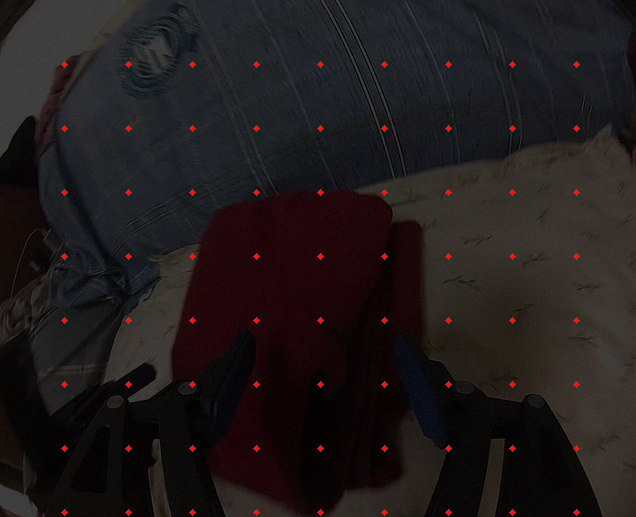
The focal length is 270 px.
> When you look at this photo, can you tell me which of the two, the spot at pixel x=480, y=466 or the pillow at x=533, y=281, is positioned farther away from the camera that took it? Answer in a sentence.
Between the spot at pixel x=480, y=466 and the pillow at x=533, y=281, the one lying at greater depth is the pillow at x=533, y=281.
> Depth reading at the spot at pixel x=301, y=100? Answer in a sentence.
The spot at pixel x=301, y=100 is at a depth of 25.5 centimetres.
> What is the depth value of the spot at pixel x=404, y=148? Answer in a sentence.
Seen from the camera, the spot at pixel x=404, y=148 lies at a depth of 26.7 centimetres.
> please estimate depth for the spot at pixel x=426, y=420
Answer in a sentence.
The picture puts the spot at pixel x=426, y=420 at a depth of 7.0 centimetres.
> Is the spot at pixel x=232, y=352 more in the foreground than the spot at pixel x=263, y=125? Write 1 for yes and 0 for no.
1
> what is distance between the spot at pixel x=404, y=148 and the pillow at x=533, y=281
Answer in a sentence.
The real-world distance between the spot at pixel x=404, y=148 and the pillow at x=533, y=281 is approximately 19.3 centimetres.
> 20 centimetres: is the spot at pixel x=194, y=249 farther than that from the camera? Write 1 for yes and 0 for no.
1
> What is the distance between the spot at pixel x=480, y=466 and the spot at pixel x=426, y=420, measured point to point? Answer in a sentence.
Between the spot at pixel x=480, y=466 and the spot at pixel x=426, y=420, the distance is 3.1 centimetres.
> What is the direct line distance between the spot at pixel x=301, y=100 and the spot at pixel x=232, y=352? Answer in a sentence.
From the spot at pixel x=301, y=100 to the spot at pixel x=232, y=352 it is 26.4 centimetres.
